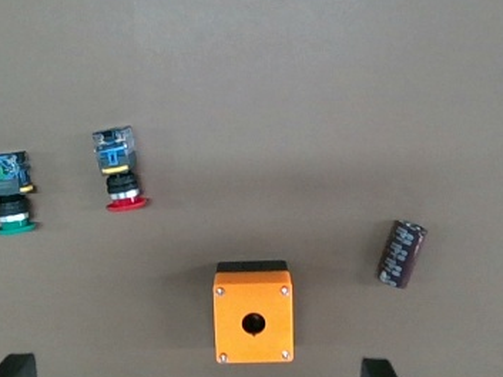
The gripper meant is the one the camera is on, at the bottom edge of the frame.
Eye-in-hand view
find the forward offset of the orange box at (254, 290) from the fingertips along the gripper's axis
(1) 331 millimetres
(2) 493 millimetres
1
How far left or right of the fingertips is the orange box?
(1) right 27 millimetres
(2) left 27 millimetres
1
